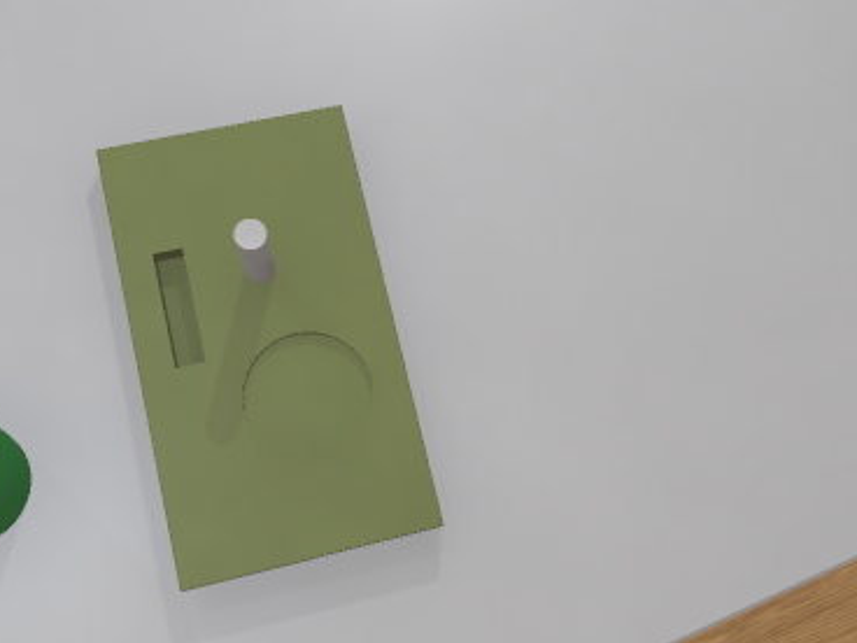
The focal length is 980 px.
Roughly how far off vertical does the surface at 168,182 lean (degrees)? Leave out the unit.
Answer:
90
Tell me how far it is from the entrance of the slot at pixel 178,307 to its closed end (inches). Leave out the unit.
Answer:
0.4
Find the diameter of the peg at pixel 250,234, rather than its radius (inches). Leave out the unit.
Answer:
0.5
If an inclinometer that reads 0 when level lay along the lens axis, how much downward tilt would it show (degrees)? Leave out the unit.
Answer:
75
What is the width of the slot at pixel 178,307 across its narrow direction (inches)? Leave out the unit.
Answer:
0.5
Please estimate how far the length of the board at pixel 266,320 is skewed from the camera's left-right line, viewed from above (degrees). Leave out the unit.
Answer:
76
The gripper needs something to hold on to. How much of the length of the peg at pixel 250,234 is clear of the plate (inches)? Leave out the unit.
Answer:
1.7
